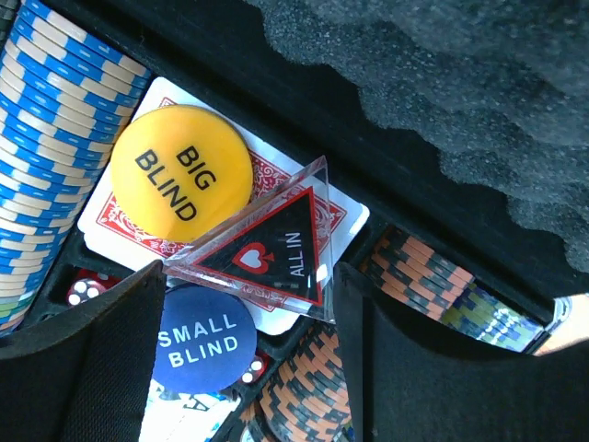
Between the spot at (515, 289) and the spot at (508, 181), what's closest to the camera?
the spot at (508, 181)
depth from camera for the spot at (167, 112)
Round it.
approx. 13 centimetres
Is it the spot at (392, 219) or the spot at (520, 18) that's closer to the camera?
the spot at (520, 18)
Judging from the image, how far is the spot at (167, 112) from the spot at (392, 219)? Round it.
approx. 9 centimetres
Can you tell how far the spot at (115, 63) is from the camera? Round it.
approx. 11 centimetres
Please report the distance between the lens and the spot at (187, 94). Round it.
approx. 13 centimetres
